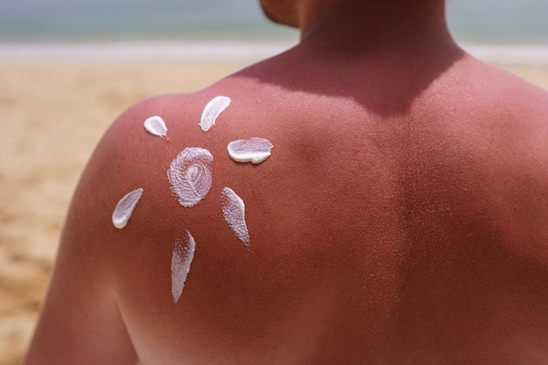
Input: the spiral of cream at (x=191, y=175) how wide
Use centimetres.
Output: 3.2 centimetres
